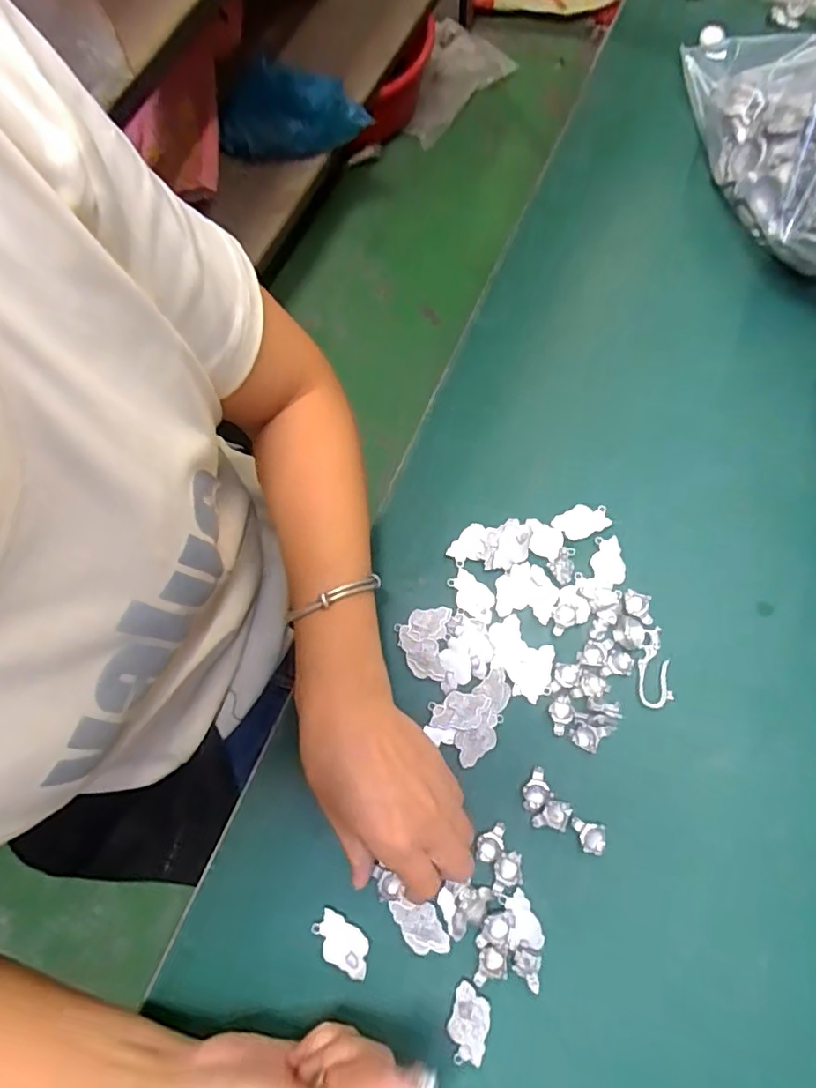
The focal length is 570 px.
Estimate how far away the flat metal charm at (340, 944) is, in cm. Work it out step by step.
Edges: (311, 927), (367, 968)
Physical size: about 3.9 cm
Size in pixels = sqrt((367 - 311)^2 + (968 - 927)^2) = 69 px
Depth = focal length * physical size / size in pixels = 570 * 3.9 / 69 = 32.2 cm
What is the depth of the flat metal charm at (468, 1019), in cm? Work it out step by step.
Edges: (474, 986), (458, 1065)
Physical size: about 4.4 cm
Size in pixels = sqrt((474 - 458)^2 + (1065 - 986)^2) = 81 px
Depth = focal length * physical size / size in pixels = 570 * 4.4 / 81 = 31.0 cm
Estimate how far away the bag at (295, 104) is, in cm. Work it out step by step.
Edges: (219, 115), (370, 116)
Physical size: about 29.9 cm
Size in pixels = sqrt((370 - 219)^2 + (116 - 115)^2) = 151 px
Depth = focal length * physical size / size in pixels = 570 * 29.9 / 151 = 112.9 cm
